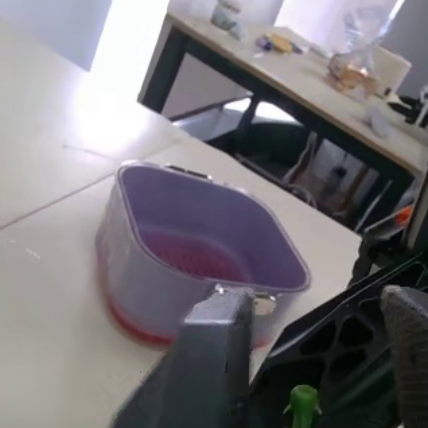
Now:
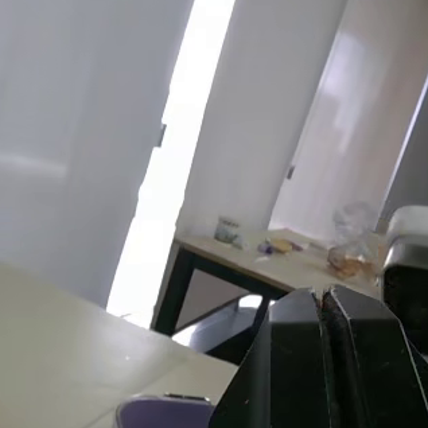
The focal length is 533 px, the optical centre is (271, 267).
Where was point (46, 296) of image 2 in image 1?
[28, 49]
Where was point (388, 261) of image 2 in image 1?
moved
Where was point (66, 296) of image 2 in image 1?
[51, 53]
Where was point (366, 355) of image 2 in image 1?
on the gripper
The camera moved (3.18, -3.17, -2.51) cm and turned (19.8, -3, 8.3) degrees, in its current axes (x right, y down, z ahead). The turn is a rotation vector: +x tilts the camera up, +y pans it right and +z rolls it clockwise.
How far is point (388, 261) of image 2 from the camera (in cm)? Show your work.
Same point in image 1: it moved, so can't triangulate
Depth by eye: about 16.7 cm
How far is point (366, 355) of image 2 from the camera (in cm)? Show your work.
Same point in image 1: it moves with the camera, so can't triangulate
Depth by eye: about 6.9 cm
